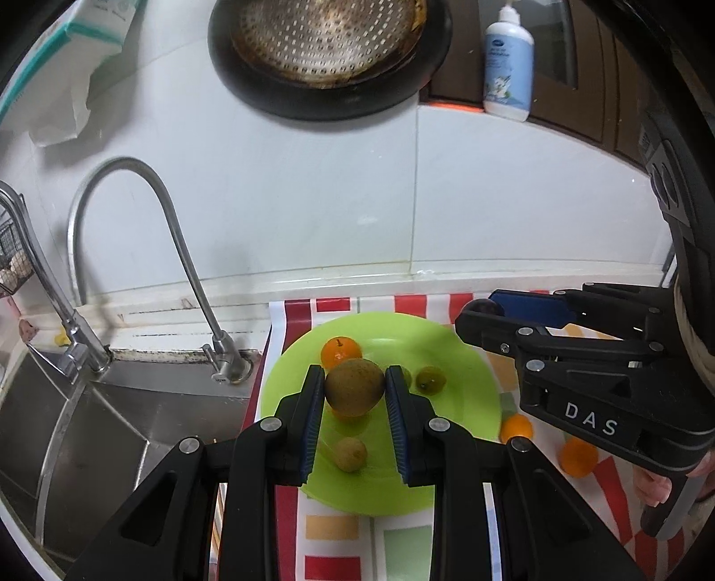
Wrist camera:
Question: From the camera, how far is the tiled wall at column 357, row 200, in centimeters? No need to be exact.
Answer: I'd estimate 28 cm.

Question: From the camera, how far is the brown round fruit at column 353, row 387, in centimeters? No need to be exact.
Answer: I'd estimate 11 cm.

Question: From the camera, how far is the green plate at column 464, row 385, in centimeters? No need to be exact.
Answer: I'd estimate 24 cm.

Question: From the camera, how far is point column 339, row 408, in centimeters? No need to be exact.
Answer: I'd estimate 11 cm.

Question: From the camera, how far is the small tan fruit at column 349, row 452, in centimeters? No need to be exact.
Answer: I'd estimate 18 cm.

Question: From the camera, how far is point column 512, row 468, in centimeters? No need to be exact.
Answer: I'd estimate 6 cm.

